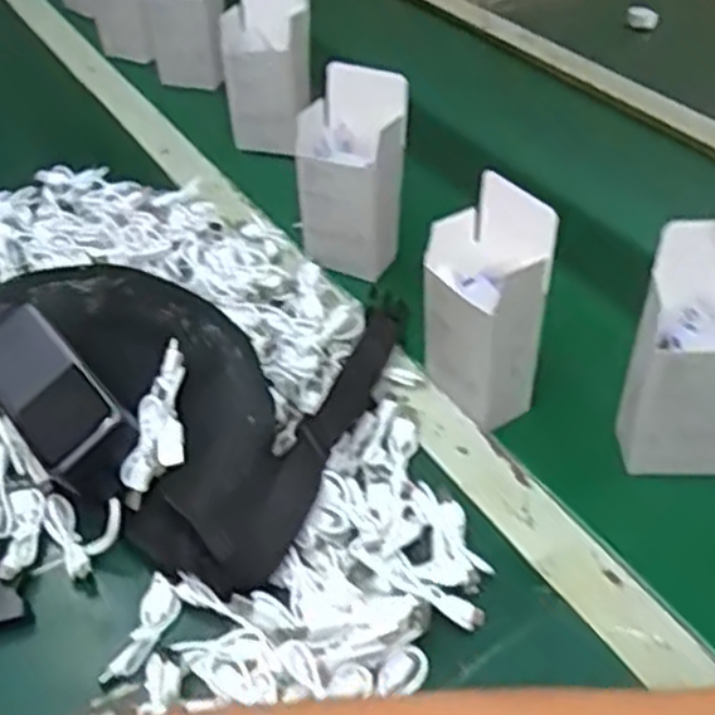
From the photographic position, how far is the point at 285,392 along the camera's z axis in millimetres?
587

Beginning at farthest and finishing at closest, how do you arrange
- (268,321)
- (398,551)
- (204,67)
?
1. (204,67)
2. (268,321)
3. (398,551)

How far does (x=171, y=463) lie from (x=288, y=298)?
0.19 meters

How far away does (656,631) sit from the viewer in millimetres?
484

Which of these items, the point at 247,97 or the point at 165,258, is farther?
the point at 247,97

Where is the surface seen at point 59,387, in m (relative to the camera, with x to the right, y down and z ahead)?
(-0.175, 0.017, 0.538)

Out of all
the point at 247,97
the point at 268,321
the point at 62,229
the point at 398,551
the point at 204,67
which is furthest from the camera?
the point at 204,67

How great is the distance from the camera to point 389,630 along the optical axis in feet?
1.48

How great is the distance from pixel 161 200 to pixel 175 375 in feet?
0.81

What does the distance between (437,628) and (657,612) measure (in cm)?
11.9

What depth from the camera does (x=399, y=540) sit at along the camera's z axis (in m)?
0.50

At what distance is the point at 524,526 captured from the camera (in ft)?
1.73

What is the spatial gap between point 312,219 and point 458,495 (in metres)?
0.27

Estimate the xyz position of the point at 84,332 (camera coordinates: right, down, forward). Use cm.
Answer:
(-18.8, -1.7, 63.2)

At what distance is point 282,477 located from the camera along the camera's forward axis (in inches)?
19.10

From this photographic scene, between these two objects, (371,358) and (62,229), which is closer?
(371,358)

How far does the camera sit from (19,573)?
19.53 inches

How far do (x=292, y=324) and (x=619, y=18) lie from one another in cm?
66.3

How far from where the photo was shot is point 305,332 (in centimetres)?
63.6

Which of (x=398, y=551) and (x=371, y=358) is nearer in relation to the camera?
(x=398, y=551)

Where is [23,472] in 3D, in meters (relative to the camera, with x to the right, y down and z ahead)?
(-0.194, 0.067, 0.536)

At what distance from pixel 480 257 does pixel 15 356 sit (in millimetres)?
290

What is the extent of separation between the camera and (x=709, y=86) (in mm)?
1051
